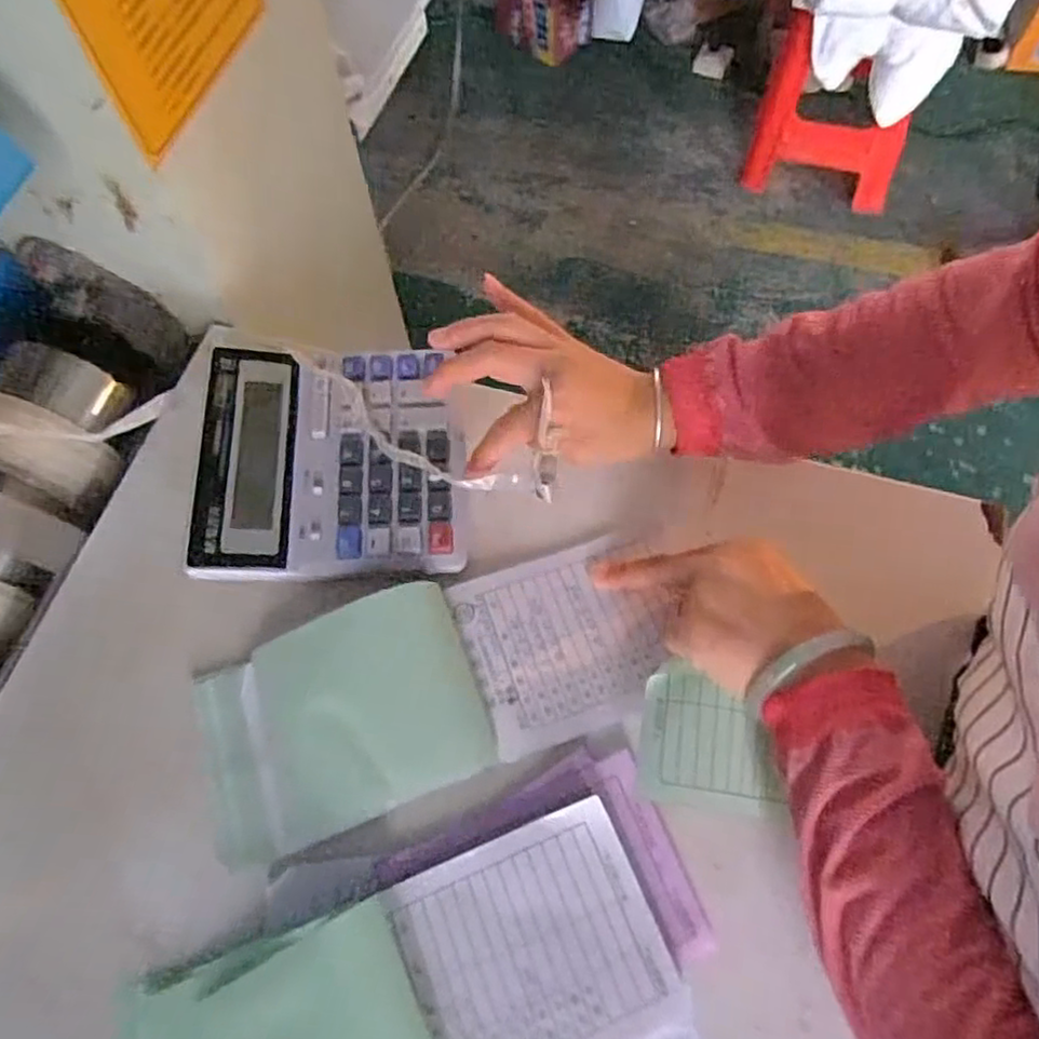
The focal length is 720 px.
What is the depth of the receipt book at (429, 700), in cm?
40.4
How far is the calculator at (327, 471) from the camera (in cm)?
45.1
